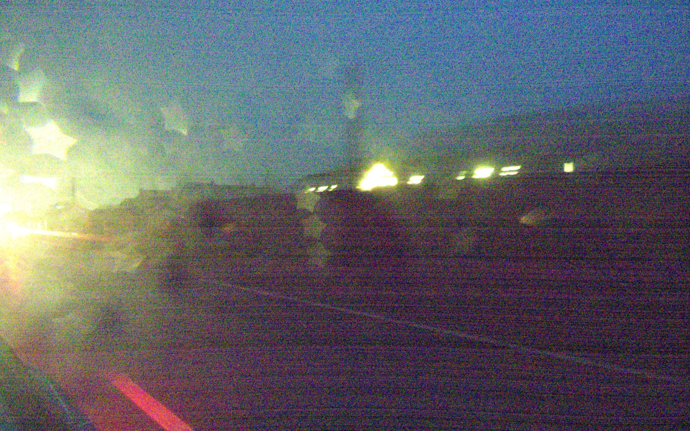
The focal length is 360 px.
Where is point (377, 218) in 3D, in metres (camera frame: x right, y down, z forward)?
(0.87, 0.10, 8.10)

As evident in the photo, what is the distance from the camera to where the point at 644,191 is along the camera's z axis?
5071mm

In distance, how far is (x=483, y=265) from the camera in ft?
18.1

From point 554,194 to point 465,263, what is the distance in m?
1.84

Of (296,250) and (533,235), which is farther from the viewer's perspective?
(296,250)

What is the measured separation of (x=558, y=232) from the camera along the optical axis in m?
5.78

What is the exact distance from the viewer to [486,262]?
5.57 m

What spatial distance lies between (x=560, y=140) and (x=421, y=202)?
2.66m

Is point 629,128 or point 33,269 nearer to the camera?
point 629,128

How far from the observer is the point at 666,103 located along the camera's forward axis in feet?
16.3

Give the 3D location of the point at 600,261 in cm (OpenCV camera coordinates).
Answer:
(391, 69, 538)

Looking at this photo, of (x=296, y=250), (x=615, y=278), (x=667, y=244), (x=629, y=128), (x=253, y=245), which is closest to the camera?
(x=615, y=278)

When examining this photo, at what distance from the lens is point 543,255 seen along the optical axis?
5.92m

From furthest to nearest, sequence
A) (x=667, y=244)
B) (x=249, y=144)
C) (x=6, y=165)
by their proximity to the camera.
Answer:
(x=667, y=244) > (x=6, y=165) > (x=249, y=144)

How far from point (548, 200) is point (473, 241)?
142 cm

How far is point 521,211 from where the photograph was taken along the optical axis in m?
6.13

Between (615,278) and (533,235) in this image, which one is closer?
(615,278)

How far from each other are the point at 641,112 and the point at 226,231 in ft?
36.4

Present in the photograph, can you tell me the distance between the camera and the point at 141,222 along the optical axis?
17511 mm

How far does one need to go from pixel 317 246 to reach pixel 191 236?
23.1ft

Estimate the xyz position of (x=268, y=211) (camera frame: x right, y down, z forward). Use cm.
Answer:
(-212, -8, 1070)

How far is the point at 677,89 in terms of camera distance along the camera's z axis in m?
4.86

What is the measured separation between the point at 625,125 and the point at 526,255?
2337 millimetres
